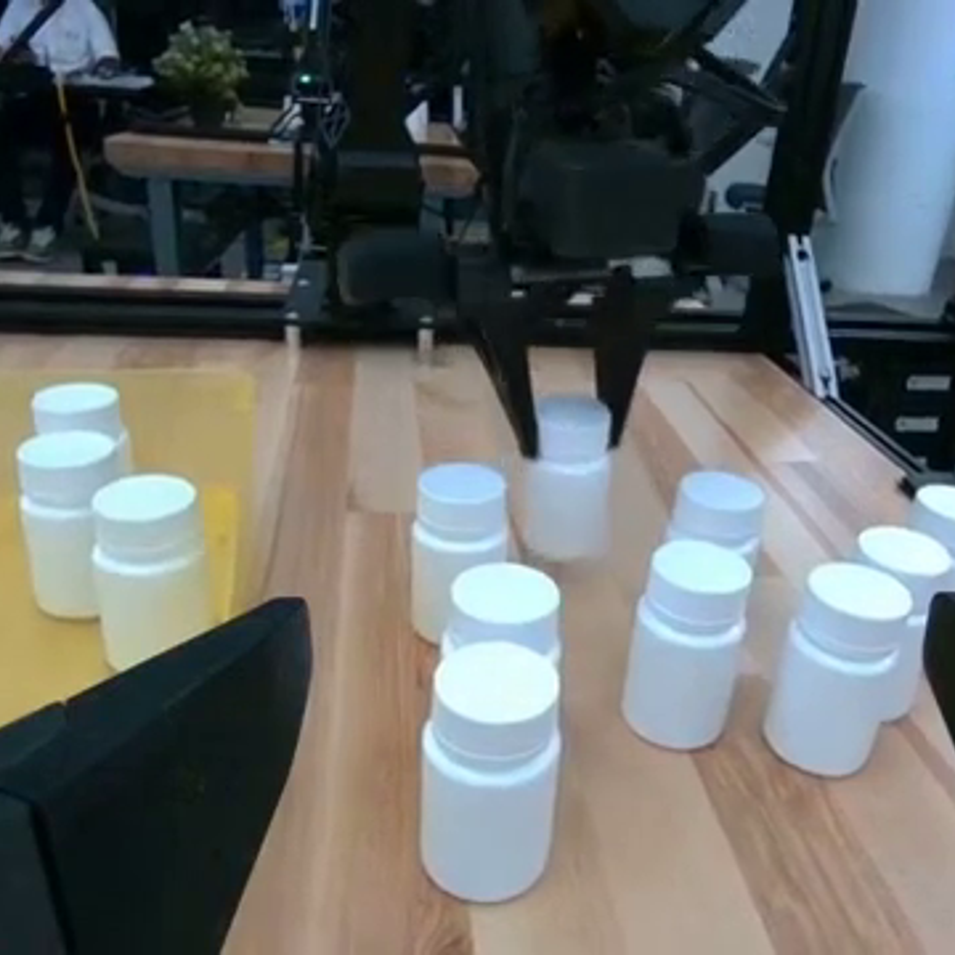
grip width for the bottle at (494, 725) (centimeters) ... 4
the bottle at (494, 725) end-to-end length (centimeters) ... 8
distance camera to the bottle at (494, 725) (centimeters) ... 23
